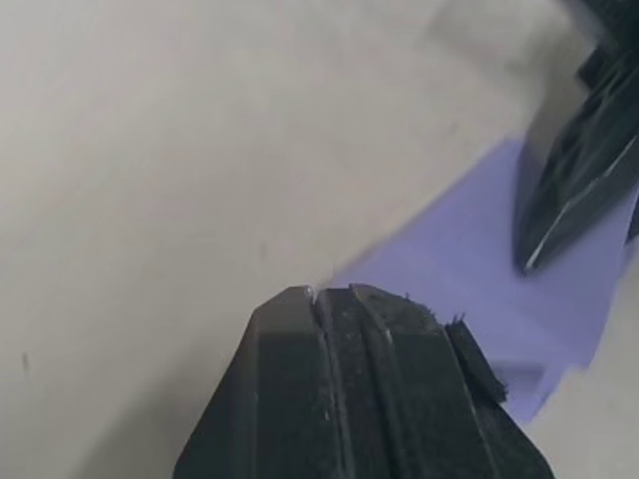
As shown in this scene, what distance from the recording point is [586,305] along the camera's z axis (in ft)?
0.52

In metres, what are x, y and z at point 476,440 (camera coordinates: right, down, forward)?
(0.014, 0.018, 0.063)

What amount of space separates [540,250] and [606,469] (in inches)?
1.86

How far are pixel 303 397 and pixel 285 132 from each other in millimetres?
106

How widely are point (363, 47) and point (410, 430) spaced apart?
0.472 feet

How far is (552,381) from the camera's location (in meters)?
0.15

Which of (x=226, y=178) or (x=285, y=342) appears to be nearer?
(x=285, y=342)

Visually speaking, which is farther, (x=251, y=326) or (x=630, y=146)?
(x=630, y=146)

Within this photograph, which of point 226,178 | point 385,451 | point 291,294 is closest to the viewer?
point 385,451

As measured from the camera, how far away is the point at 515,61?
20.5 centimetres

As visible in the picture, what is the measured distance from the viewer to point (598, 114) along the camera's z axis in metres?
0.16

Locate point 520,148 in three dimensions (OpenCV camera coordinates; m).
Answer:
(0.052, -0.024, 0.186)

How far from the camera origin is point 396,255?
0.497ft

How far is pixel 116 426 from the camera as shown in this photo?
11.1cm

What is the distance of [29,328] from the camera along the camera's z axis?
0.378 feet

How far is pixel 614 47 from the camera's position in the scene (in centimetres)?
17.2

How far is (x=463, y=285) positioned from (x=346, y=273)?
0.03 metres

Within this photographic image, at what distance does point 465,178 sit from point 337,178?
0.110 feet

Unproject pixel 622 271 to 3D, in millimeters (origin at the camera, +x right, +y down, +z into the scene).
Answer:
(74, 8, 176)

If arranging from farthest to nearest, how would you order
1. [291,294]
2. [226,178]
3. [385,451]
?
[226,178], [291,294], [385,451]

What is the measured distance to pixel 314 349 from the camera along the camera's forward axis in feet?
0.23

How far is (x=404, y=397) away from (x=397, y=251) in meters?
0.09

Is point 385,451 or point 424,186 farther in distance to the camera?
point 424,186
